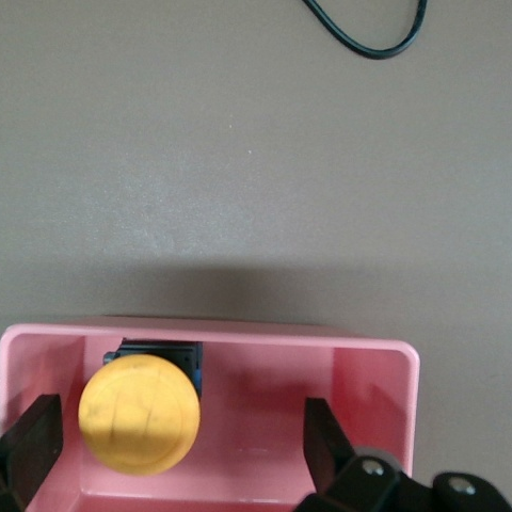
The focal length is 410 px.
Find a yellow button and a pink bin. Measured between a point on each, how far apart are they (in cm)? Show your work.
Yellow button: pixel (139, 408), depth ≈ 12.7 cm
Pink bin: pixel (245, 464), depth ≈ 20.9 cm
Difference in the image plane ≈ 7.1 cm
Depth difference = 20.9 - 12.7 = 8.2 cm
Distance = sqrt(difference in the image plane^2 + depth difference^2) = sqrt(7.1^2 + 8.2^2) = 10.8 cm
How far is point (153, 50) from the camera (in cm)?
20.9
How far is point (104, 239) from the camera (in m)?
0.209
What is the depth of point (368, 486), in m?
0.098
